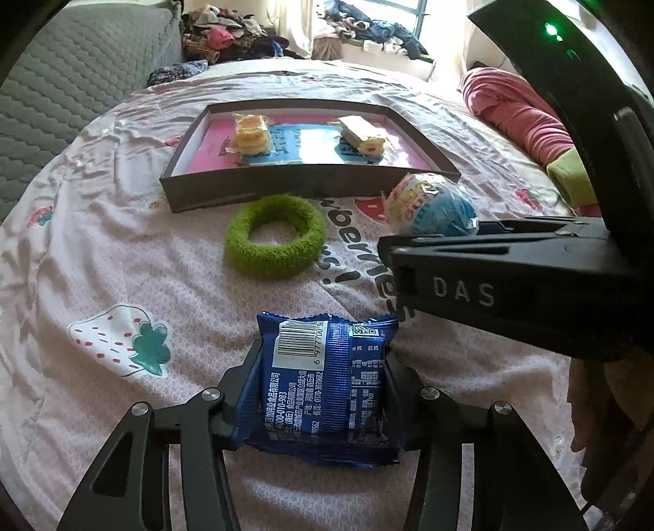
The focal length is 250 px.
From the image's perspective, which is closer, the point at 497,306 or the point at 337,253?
the point at 497,306

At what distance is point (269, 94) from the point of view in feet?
1.269

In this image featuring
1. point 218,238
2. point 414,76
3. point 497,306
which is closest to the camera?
point 497,306

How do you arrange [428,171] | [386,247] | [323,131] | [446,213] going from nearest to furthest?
[446,213] → [386,247] → [428,171] → [323,131]

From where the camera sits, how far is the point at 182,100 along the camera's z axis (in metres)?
0.383

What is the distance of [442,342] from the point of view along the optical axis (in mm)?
133

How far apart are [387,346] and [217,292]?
0.102 m

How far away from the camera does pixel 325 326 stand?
10.9 cm

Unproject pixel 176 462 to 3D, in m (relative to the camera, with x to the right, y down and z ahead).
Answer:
(-0.069, 0.086, 0.081)

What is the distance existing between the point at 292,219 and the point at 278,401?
136mm

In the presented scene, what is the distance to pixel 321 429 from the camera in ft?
0.278

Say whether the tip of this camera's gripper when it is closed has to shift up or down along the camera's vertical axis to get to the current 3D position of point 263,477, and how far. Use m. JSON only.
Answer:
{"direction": "down", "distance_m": 0.054}

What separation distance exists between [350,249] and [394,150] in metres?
0.198

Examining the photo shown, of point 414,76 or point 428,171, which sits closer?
point 428,171

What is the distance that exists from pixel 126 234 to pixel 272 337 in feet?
0.553

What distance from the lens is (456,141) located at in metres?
0.370

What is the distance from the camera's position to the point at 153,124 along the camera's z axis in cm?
30.7

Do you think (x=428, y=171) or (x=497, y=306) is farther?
(x=428, y=171)

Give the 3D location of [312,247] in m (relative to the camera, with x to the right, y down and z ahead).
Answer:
(-0.007, -0.020, 0.156)

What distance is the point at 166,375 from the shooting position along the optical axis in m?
0.108

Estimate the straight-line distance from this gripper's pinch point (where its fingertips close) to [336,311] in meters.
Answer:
0.023

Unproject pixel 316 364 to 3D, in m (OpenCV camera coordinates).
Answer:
(-0.003, 0.034, 0.099)

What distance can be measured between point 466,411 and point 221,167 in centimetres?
27.9

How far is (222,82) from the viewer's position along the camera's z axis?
0.477 m

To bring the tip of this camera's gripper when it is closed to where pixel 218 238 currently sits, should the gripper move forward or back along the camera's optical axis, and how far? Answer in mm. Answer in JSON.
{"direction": "forward", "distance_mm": 45}

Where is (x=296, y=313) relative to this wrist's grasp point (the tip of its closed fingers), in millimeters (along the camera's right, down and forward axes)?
(-15, -16, 11)

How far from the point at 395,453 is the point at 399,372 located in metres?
0.039
